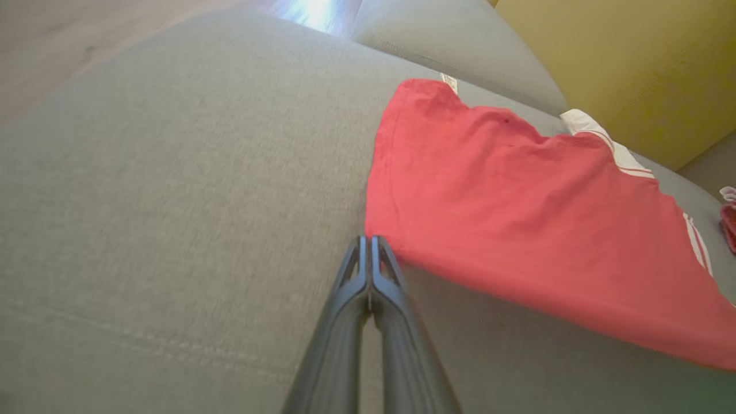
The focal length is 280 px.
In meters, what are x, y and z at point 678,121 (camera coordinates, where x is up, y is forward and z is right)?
(0.221, 0.597, 0.704)

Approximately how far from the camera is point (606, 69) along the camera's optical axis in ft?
2.13

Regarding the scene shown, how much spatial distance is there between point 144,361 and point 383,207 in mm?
165

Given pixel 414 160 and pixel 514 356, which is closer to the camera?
pixel 514 356

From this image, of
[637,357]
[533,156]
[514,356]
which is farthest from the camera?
[533,156]

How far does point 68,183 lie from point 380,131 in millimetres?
239

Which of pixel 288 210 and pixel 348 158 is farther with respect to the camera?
pixel 348 158

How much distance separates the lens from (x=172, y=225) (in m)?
0.18

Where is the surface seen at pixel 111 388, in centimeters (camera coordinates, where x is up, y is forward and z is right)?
(-8.6, 13.4, -13.0)

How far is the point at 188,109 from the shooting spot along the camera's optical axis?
0.24 metres

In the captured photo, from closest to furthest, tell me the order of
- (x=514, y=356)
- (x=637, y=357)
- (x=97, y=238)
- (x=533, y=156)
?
1. (x=97, y=238)
2. (x=514, y=356)
3. (x=637, y=357)
4. (x=533, y=156)

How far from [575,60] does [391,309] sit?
99.6 cm

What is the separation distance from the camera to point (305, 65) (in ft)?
1.07

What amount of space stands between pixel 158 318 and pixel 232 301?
1.54 inches

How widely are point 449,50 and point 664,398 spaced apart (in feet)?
2.14

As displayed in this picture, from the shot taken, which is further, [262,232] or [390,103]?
[390,103]

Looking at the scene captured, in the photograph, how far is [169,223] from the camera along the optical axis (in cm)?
17.9

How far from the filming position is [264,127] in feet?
0.80

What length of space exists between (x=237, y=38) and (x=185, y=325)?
337 millimetres

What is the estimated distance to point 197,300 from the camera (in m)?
0.16

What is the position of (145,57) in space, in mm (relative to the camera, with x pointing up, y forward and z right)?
(164, 275, -227)

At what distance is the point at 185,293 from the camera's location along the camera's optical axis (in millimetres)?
164

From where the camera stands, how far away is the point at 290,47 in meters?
0.35
